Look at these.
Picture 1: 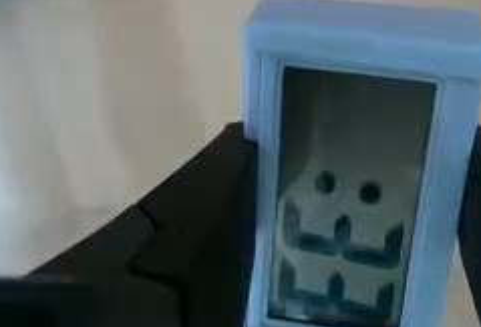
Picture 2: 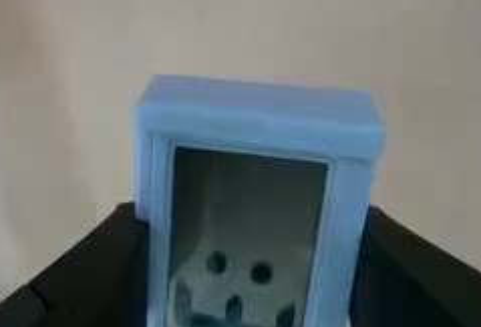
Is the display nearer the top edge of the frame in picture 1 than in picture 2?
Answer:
yes
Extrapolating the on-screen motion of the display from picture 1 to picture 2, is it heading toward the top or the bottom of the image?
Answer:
the bottom
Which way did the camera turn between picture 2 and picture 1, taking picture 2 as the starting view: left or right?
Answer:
left
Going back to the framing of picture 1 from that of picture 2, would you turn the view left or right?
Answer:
left
